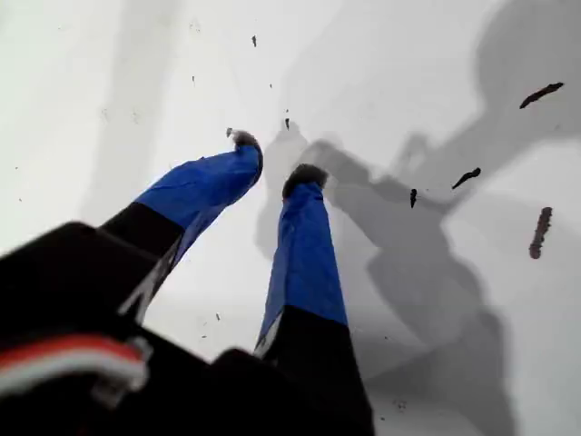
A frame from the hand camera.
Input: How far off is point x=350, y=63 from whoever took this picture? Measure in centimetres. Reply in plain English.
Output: The range from the camera to point x=350, y=63 is 14.8 cm.
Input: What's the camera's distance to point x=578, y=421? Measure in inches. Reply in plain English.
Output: Point x=578, y=421 has a depth from the camera of 5.9 in.
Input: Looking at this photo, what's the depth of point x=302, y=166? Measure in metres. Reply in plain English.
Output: Relative to the camera, point x=302, y=166 sits at a depth of 0.166 m.
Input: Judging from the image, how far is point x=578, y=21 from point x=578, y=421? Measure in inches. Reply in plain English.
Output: distance from point x=578, y=21 to point x=578, y=421 is roughly 4.9 in
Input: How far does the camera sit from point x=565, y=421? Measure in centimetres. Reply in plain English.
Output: The distance from the camera to point x=565, y=421 is 15.1 cm.
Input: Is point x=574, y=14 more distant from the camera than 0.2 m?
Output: No
